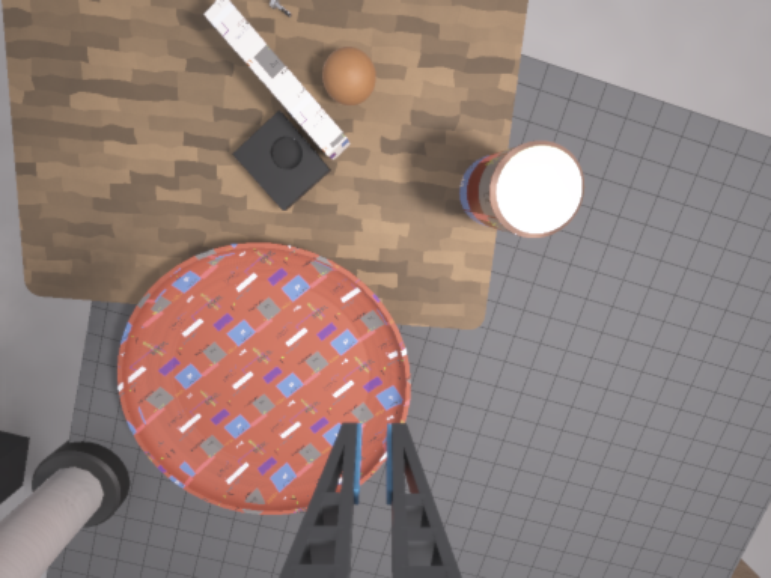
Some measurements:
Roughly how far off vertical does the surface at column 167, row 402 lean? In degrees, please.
69 deg
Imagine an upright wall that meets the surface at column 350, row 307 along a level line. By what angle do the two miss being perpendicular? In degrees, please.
21 deg
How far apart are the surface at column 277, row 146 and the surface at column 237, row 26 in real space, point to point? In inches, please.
3.8 inches
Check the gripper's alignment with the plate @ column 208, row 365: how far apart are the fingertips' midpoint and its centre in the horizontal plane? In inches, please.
6.0 inches
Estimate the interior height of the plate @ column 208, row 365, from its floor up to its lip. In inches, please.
1.1 inches
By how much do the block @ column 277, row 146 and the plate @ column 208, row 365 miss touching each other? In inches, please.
1.2 inches
